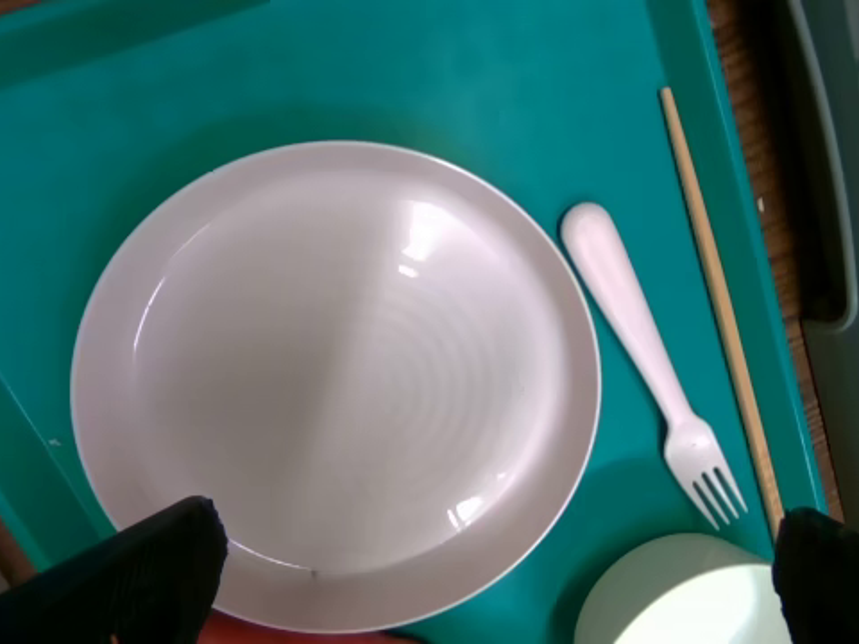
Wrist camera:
**you're the gripper. is the white plate near (333, 378) less than 300 millimetres from your fingertips?**
Yes.

